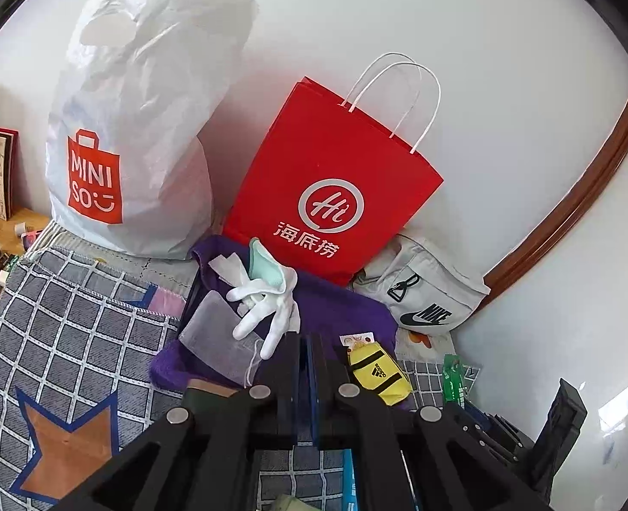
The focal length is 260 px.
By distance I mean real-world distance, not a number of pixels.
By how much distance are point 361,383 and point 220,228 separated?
31.2cm

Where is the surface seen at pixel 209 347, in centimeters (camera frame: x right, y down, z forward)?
(-11.4, 10.1, 26.1)

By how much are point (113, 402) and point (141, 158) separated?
0.239 meters

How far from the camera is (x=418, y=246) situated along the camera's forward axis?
16.66 inches

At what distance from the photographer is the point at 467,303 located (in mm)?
516

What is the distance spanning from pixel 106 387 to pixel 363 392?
0.268m

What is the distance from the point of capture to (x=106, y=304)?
9.24 inches

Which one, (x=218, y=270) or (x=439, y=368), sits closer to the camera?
(x=218, y=270)

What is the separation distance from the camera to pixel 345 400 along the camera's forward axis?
7.0 centimetres

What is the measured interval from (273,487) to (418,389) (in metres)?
0.333

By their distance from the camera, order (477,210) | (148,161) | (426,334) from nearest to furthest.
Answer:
(148,161)
(477,210)
(426,334)

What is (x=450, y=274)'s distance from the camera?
46.1 centimetres

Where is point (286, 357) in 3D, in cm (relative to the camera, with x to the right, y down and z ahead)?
(-1.0, 3.9, 9.6)

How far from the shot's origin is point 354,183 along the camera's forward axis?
0.313m

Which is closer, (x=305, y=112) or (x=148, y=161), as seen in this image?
(x=148, y=161)

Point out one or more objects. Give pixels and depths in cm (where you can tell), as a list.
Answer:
- red paper bag [330,180]: 31.0 cm
- purple towel [330,300]: 43.6 cm
- white gloves [270,304]: 32.5 cm
- wooden side table [5,229]
- yellow pouch [378,373]: 35.6 cm
- white Miniso bag [133,146]: 17.1 cm

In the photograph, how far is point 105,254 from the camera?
0.266 metres

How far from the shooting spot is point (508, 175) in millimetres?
442
